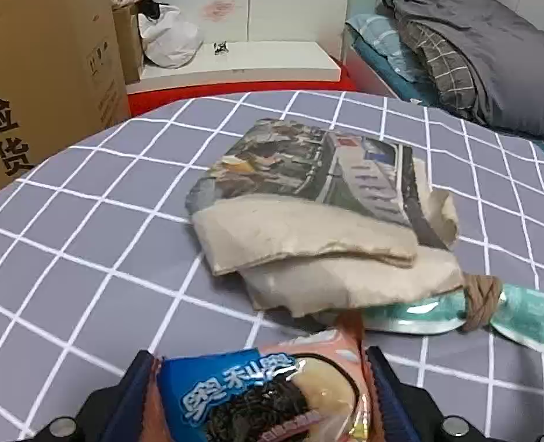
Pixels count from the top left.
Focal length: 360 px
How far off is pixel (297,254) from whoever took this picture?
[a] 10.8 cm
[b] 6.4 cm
a

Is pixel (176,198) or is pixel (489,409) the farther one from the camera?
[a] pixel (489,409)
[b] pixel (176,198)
b

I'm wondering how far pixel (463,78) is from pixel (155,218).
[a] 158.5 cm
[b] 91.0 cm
b

